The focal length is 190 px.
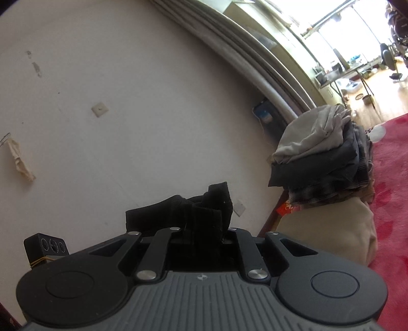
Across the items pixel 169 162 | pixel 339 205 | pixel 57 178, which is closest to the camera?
pixel 339 205

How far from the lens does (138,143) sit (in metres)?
1.02

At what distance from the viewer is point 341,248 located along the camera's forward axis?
0.25 m

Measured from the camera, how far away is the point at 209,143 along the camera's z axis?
1215 mm

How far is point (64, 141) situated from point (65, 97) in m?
0.30

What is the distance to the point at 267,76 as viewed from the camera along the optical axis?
1.21 m

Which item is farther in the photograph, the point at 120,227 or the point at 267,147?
the point at 267,147

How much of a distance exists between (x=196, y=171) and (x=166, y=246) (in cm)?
107.2

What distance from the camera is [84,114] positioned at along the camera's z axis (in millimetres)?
912

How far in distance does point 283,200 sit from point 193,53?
1349 mm

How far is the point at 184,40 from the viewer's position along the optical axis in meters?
1.29

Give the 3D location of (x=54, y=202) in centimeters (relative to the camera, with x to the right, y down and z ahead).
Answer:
(-77.2, 13.8, 76.3)

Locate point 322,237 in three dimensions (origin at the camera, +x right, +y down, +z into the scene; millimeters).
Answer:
(225, 117, 299)

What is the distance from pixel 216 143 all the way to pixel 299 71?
0.99 metres

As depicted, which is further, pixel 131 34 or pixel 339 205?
pixel 131 34

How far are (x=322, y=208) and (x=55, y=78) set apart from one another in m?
1.50

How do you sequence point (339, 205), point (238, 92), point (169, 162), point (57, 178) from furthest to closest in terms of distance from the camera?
point (238, 92)
point (169, 162)
point (57, 178)
point (339, 205)

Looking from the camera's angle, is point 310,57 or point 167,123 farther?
point 310,57

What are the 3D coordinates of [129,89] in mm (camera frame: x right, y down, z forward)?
(-467, -547, 1055)

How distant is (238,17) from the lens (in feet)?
4.19

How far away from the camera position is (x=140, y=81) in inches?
42.94

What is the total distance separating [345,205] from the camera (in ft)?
0.97

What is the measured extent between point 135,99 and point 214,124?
1.785 feet
